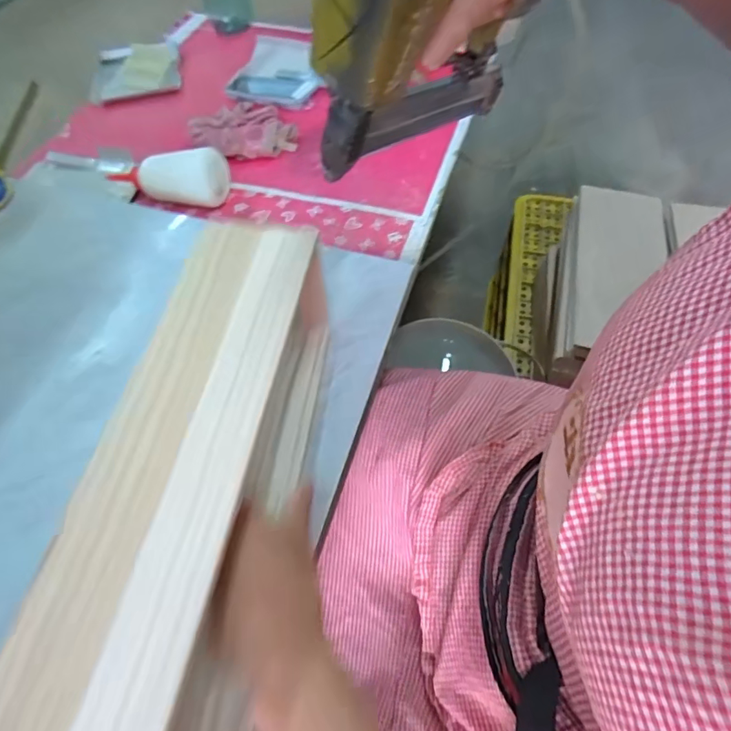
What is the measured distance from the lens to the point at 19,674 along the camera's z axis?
213 millimetres

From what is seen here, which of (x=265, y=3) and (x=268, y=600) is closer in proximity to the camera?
(x=268, y=600)

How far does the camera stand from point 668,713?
0.139 m

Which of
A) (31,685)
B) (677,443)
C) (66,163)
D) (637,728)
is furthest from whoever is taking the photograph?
(66,163)

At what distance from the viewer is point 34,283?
1.668 feet

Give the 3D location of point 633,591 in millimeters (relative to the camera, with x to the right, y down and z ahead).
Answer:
(91, 76, 159)

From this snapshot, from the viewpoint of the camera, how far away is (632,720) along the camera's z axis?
153mm

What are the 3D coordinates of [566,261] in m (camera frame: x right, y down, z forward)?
(0.328, -0.170, 0.770)

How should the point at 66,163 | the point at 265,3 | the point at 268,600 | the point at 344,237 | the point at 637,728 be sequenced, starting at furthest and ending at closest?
the point at 265,3, the point at 66,163, the point at 344,237, the point at 268,600, the point at 637,728

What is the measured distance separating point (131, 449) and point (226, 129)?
531 mm

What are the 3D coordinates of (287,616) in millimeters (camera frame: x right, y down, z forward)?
(-44, 141, 266)

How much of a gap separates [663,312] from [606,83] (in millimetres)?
2249

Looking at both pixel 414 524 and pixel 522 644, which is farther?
pixel 414 524

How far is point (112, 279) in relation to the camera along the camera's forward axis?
0.514m

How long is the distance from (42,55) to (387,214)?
2.588 feet

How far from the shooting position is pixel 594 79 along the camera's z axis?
1.925 metres

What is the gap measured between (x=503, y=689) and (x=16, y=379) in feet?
1.567

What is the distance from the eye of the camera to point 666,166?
1645 millimetres

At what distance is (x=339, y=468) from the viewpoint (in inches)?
15.44

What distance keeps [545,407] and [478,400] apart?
67 mm

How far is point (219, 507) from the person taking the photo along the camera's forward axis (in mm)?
261

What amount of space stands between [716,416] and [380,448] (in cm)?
36.8

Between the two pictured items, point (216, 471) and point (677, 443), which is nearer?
point (677, 443)
